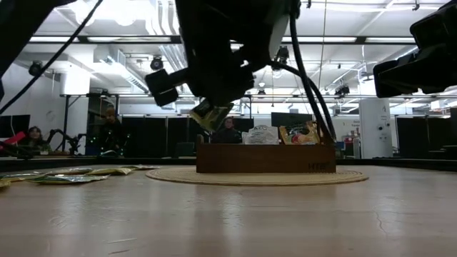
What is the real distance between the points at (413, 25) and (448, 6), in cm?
4.1
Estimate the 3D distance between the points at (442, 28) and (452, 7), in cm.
2.6
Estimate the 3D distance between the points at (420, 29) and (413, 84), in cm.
10.1
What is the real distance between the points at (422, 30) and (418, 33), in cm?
0.7
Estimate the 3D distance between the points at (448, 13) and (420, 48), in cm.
5.6
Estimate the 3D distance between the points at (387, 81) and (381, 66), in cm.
10.9
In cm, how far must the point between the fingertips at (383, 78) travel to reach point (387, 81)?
0.8
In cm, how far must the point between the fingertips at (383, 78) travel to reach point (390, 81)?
1.1
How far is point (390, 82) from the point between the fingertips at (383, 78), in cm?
1.1
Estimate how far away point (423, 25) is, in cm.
34.6
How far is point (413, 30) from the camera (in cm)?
36.1
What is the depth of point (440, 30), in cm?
33.0
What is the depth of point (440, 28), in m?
0.328
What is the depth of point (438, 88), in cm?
31.6
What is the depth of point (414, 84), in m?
0.321
